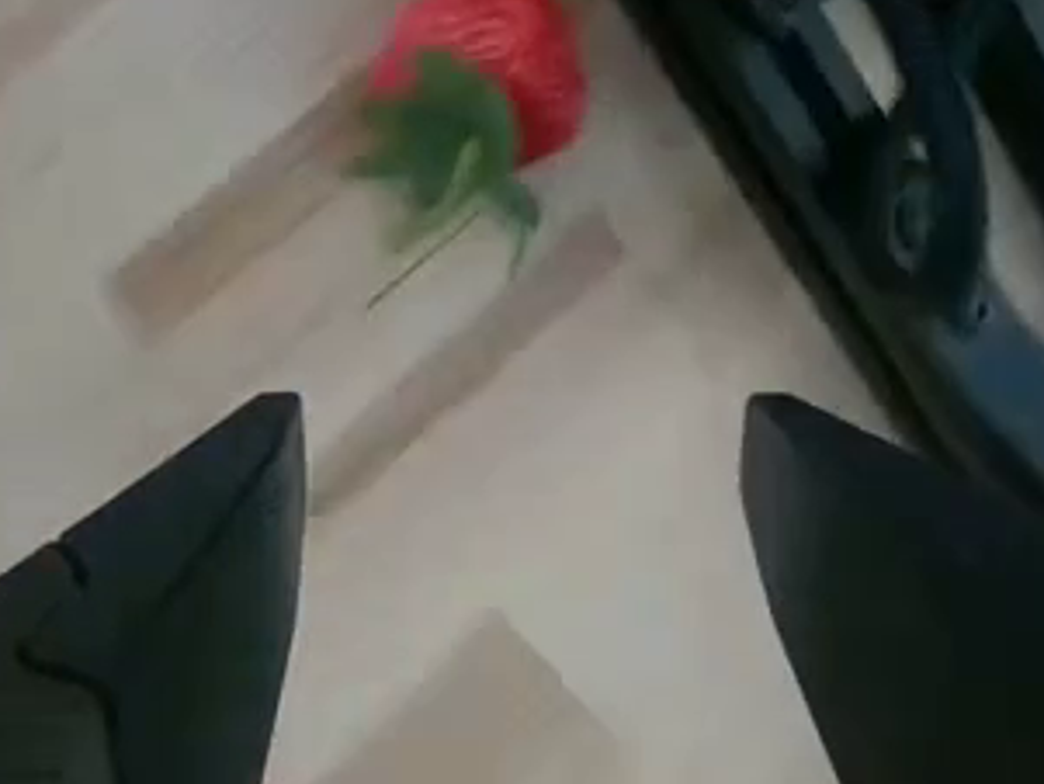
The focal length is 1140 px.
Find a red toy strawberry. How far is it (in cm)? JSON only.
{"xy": [476, 84], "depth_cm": 18.0}
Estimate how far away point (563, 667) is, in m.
0.20
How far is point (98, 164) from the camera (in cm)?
16.8
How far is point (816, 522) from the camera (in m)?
0.09
